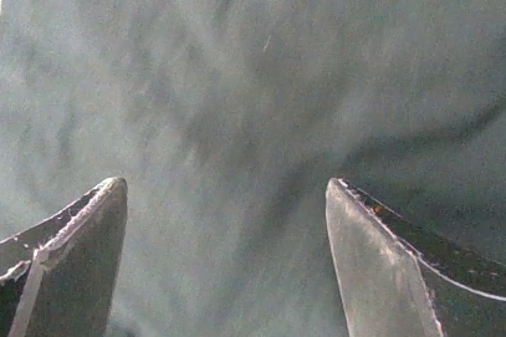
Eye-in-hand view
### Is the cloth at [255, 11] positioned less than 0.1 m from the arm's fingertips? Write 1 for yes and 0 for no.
1

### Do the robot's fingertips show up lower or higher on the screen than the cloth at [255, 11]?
lower

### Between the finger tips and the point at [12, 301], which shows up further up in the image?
the finger tips

